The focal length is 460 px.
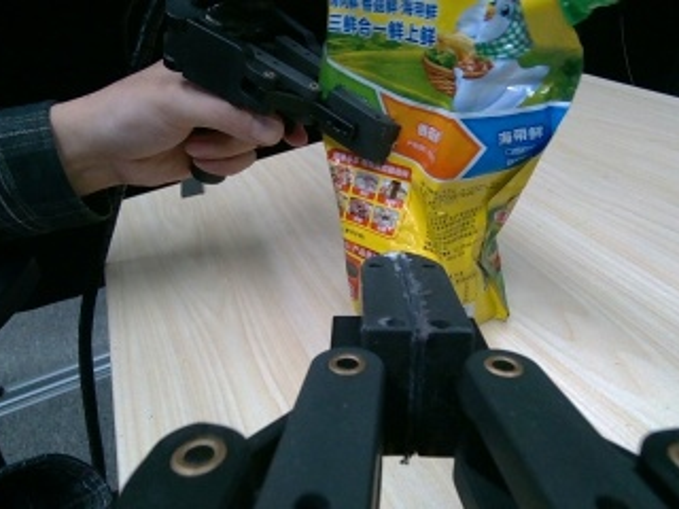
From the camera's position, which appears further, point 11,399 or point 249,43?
point 11,399

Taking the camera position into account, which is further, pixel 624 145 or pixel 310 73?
pixel 624 145

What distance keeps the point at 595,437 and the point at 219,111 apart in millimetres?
231

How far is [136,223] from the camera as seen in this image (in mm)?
412

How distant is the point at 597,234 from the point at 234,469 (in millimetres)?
332

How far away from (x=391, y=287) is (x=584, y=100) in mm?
533

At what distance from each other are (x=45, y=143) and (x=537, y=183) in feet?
1.17

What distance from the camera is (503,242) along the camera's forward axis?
12.76 inches

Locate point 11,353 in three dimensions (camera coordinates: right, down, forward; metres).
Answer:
(-0.888, 0.267, 1.265)

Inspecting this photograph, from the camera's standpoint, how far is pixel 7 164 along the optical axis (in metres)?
0.27

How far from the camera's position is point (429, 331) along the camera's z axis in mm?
75

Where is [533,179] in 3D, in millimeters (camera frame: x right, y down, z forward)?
(166, -64, 389)

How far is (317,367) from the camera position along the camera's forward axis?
0.227 ft

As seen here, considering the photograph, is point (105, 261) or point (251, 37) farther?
point (105, 261)

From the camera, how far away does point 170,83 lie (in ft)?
0.82

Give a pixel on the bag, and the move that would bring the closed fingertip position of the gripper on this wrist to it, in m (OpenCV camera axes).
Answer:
(444, 138), offset (0.030, -0.053, 0.072)

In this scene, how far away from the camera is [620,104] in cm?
49.6

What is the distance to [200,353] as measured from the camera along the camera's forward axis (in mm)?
274
